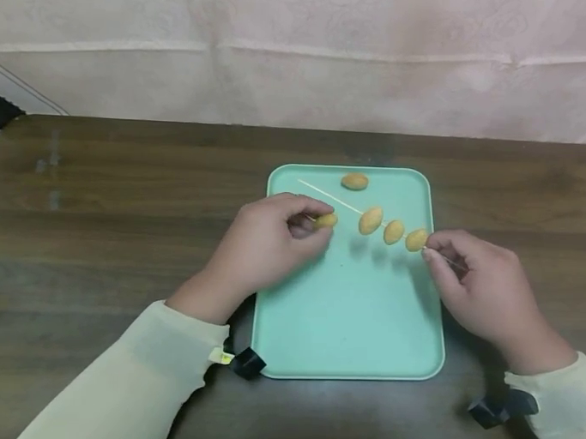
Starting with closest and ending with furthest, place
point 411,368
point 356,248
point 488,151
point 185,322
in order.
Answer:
point 185,322, point 411,368, point 356,248, point 488,151

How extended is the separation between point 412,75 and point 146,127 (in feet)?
1.28

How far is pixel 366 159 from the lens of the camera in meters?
0.59

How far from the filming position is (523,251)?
506 mm

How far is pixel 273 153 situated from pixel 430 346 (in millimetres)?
361

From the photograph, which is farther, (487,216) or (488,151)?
(488,151)

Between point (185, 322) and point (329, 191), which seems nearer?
point (185, 322)

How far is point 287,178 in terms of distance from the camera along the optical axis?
0.56 metres

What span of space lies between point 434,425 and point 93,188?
1.772 feet

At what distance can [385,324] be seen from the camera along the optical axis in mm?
471

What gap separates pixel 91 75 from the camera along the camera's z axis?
545mm

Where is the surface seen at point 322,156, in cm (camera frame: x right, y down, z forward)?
(4.4, -10.3, 59.7)

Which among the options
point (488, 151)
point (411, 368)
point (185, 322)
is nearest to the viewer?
point (185, 322)

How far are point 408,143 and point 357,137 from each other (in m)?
0.08

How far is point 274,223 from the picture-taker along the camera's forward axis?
0.41 m

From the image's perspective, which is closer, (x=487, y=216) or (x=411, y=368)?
(x=411, y=368)

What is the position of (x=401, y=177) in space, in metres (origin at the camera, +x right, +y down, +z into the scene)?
(0.151, -0.064, 0.553)

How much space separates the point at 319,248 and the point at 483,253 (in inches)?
6.64

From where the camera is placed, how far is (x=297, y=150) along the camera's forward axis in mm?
606

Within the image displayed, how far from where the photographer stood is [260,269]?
15.90 inches

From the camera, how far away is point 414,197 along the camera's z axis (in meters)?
0.54

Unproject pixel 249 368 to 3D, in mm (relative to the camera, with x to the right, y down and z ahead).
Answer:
(-42, 159, 394)

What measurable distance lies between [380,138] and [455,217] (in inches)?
7.02
